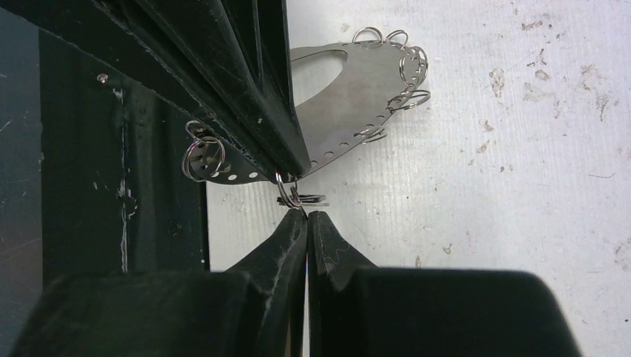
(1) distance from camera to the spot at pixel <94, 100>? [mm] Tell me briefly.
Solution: The spot at pixel <94, 100> lies at roughly 260 millimeters from the camera.
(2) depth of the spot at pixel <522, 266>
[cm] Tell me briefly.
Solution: Along the camera's viewing axis, the spot at pixel <522, 266> is 23.0 centimeters out.
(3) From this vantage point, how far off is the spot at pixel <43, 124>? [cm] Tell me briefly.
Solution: Relative to the camera, the spot at pixel <43, 124> sits at a depth of 26.4 centimeters.
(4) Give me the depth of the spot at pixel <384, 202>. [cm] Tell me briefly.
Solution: The camera sees the spot at pixel <384, 202> at a depth of 24.0 centimeters.
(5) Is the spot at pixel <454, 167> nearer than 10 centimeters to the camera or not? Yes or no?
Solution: No
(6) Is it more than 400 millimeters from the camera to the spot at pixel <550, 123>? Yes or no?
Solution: No
